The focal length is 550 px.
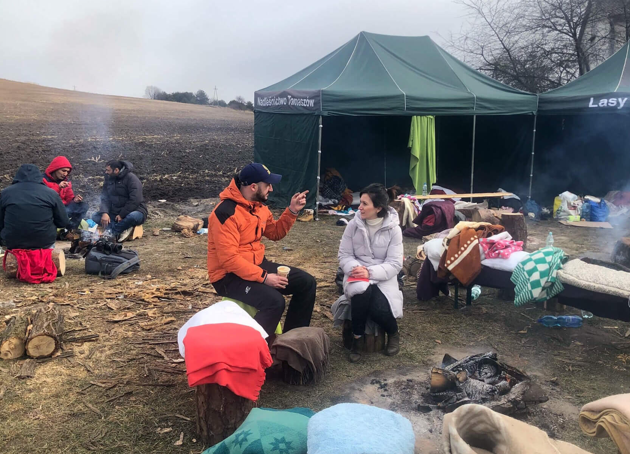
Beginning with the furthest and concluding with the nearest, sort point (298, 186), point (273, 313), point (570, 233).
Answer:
1. point (298, 186)
2. point (570, 233)
3. point (273, 313)

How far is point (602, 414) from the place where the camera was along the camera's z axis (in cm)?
272

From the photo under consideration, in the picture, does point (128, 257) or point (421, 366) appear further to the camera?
point (128, 257)

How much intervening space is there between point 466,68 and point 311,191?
5.15 metres

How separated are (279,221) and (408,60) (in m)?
8.83

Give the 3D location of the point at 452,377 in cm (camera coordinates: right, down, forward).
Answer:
(104, 114, 410)

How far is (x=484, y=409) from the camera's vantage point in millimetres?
2350

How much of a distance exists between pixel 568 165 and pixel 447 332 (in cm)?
961

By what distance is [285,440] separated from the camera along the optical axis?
9.46ft

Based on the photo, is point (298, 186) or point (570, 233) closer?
point (570, 233)

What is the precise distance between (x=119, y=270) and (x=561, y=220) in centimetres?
864

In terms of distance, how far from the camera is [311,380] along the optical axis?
4.35 metres

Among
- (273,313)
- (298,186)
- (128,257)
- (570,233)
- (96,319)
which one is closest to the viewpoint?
(273,313)

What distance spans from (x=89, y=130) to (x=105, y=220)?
22.8m

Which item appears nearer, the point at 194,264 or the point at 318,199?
the point at 194,264

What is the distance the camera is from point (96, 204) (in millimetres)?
11781

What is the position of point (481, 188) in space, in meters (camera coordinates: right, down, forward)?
(4.40, -1.02, 14.41)

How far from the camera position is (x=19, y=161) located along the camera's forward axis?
17.6m

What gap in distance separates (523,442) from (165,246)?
307 inches

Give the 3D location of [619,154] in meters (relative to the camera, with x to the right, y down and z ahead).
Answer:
(7.25, -1.72, 12.89)

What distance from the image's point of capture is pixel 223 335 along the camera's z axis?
11.6 ft

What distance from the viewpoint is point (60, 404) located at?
412 cm

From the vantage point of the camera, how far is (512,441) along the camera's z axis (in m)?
2.26
